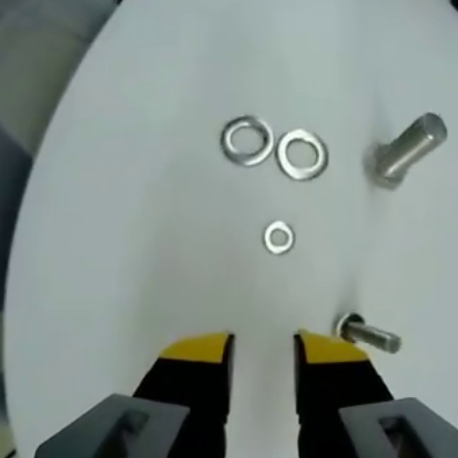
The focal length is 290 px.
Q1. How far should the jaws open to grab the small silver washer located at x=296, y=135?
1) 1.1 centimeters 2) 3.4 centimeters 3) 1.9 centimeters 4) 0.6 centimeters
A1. 2

